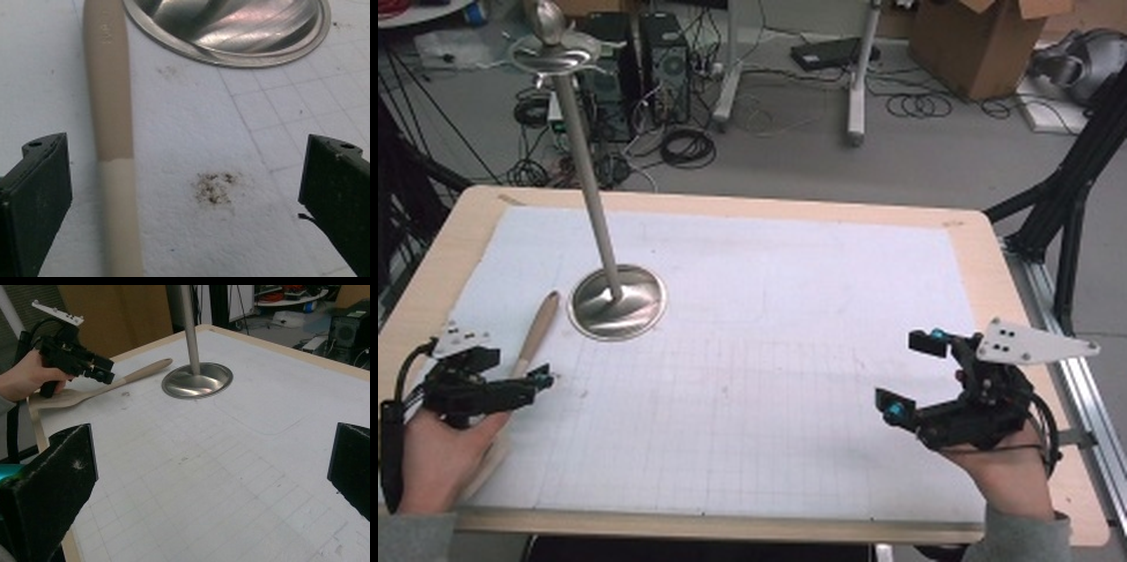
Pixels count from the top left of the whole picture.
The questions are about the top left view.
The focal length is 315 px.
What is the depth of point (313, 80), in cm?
18.5
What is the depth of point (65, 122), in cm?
15.7
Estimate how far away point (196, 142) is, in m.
0.156
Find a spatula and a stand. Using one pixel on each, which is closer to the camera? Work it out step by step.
Spatula: pixel (111, 145), depth: about 14.9 cm
Stand: pixel (227, 12), depth: about 20.0 cm
Compare the depths: 14.9 < 20.0
Closer to the camera: spatula
